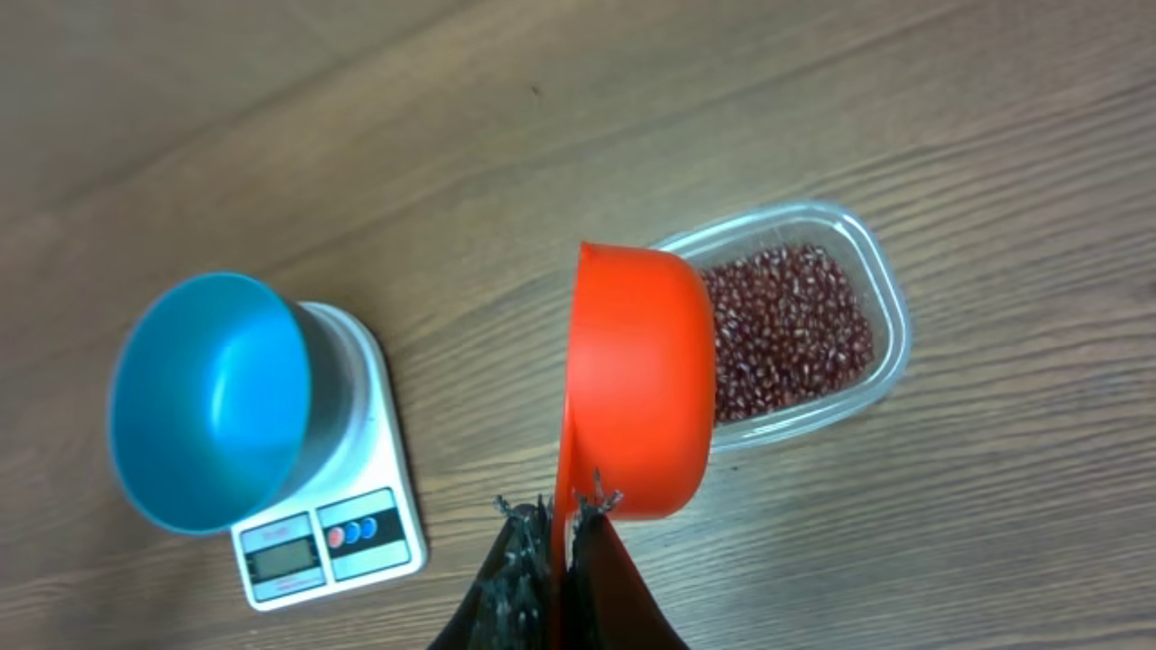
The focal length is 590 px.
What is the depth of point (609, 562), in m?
0.07
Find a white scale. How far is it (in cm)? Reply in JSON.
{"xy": [335, 540], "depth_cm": 42.5}
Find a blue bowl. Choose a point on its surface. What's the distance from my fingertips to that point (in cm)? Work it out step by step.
Where the fingertips would meet: pixel (571, 537), depth ≈ 9.5 cm
Blue bowl: pixel (230, 398), depth ≈ 44.3 cm
Forward = object depth − fingertip depth = 44.3 − 9.5 = 34.8 cm
Right of the fingertips ≈ -26.1 cm
Down from the fingertips ≈ 2.3 cm
Distance = √(forward² + right² + down²) = √(34.8² + (-26.1)² + 2.3²) = 43.6 cm
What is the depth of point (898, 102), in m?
0.38
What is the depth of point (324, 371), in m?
0.37
